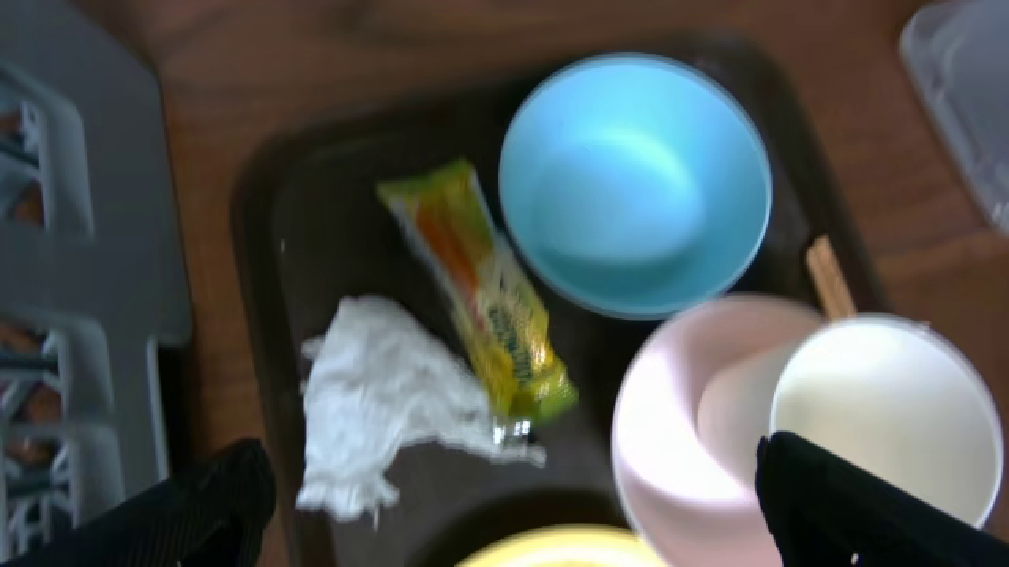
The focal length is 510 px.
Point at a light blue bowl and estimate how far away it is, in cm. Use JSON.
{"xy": [636, 178], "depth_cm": 27.0}
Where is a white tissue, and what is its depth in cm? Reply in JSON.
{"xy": [394, 396], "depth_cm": 22.2}
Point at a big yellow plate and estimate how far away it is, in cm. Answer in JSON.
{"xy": [604, 541], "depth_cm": 22.1}
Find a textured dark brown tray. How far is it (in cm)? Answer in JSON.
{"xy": [320, 249], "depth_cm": 25.9}
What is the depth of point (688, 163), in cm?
26.1
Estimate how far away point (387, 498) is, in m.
0.233
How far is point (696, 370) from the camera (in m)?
0.240
